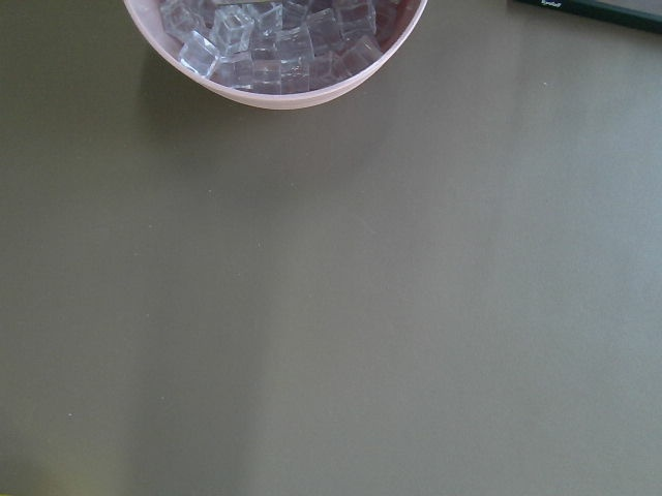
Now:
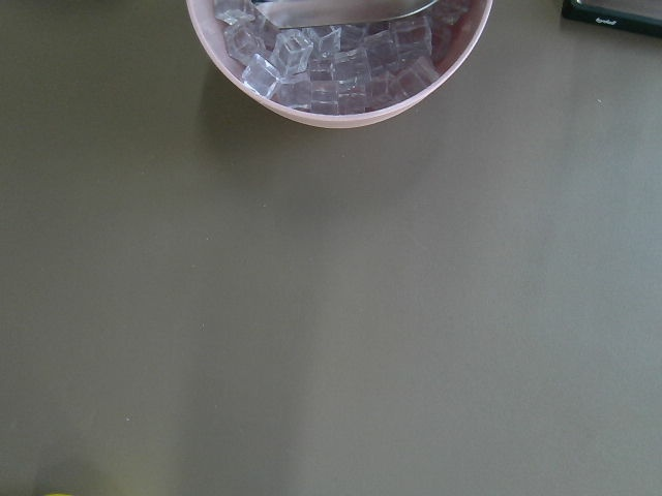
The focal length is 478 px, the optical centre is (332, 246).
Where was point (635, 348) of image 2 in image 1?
[580, 327]
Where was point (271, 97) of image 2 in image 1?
[211, 77]
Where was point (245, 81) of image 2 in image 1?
[182, 59]
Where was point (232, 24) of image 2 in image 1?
[169, 0]
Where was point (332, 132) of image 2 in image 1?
[279, 115]
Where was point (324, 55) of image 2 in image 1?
[266, 33]
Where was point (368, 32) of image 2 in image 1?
[311, 10]
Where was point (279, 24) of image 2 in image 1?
[218, 0]
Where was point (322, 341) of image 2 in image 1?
[271, 329]
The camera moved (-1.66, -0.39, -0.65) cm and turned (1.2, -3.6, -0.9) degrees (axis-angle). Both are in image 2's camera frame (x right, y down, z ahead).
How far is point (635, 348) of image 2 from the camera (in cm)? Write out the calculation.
Same point in image 1: (580, 327)
Lens distortion: small
Corrected for the turn = (580, 327) rotated by (-1.2, 3.6, 0.9) degrees = (619, 345)
Disparity in x = 619 − 635 = -16 px
Pixels from centre = 619 − 332 = 287 px
Depth = (focal length × move right − pixels from centre × move ahead) ÷ disparity = (478 × (-1.66) − 287 × (-0.65)) ÷ (-16) = (-793.48 − (-186.55)) ÷ (-16) = -606.93 ÷ (-16) = 37.9 cm
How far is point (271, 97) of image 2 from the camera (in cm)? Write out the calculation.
Same point in image 1: (211, 77)
Lens distortion: small
Corrected for the turn = (211, 77) rotated by (-1.2, 3.6, 0.9) degrees = (246, 89)
Disparity in x = 246 − 271 = -25 px
Pixels from centre = 246 − 332 = -86 px
Depth = (focal length × move right − pixels from centre × move ahead) ÷ disparity = (478 × (-1.66) − (-86) × (-0.65)) ÷ (-25) = (-793.48 − 55.9) ÷ (-25) = -849.38 ÷ (-25) = 34.0 cm
